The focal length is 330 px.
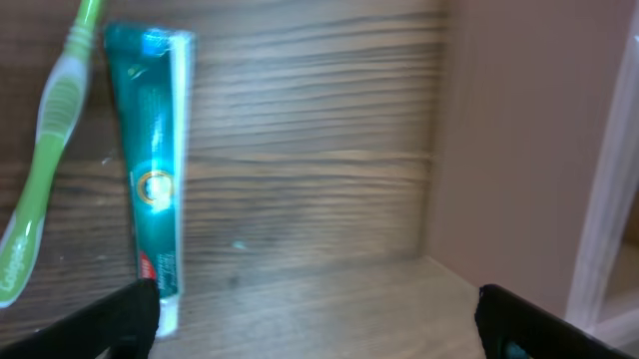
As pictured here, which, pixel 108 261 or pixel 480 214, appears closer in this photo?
pixel 108 261

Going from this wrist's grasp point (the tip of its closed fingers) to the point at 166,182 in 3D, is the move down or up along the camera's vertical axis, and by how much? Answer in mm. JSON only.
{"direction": "up", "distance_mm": 32}

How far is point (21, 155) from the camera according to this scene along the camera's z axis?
0.139 metres

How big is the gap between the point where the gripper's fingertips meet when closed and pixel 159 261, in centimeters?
9.5

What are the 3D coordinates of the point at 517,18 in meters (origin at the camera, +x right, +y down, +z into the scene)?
(0.102, -0.085, 0.167)

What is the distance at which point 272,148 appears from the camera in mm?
181

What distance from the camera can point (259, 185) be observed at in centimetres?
18.3

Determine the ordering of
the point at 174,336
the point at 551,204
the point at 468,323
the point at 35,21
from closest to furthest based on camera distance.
the point at 35,21, the point at 551,204, the point at 174,336, the point at 468,323

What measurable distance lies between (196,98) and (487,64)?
0.159 metres

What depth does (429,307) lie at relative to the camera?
0.860 ft

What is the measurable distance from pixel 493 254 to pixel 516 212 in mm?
31

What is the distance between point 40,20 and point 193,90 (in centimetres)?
6.2

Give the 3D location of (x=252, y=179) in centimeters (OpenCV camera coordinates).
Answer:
(-3.8, 0.0, 18.1)

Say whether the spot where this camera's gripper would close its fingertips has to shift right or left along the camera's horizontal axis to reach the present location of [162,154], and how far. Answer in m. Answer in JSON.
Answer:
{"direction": "left", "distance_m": 0.072}

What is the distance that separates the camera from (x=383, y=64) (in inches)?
7.65

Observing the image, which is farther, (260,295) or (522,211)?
(260,295)

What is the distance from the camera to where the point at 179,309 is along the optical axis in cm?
18.3

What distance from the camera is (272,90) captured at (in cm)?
17.3

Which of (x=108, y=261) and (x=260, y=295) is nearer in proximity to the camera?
(x=108, y=261)

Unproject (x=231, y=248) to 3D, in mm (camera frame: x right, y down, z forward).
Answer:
(-52, 39, 186)

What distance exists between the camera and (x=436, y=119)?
0.720 feet

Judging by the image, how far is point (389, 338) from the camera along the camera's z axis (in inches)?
9.98

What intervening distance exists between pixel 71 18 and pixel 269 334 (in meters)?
0.197

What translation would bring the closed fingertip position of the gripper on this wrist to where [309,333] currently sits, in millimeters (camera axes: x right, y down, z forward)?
(-7, 72, 127)

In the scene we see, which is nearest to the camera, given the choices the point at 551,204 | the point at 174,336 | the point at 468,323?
the point at 551,204

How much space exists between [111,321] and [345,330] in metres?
0.190

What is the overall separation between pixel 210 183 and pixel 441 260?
0.170 meters
